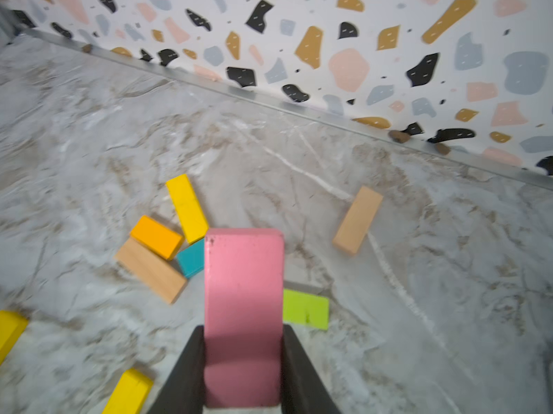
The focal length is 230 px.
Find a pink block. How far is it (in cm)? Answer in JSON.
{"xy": [242, 253], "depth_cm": 8.1}
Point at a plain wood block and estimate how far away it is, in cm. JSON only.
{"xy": [138, 260], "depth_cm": 27.5}
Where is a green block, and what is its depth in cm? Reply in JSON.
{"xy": [305, 307], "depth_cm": 25.3}
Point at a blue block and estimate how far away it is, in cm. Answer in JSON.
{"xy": [191, 257], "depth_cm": 27.6}
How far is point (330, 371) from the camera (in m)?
0.242
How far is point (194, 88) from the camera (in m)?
0.410
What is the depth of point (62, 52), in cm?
45.4
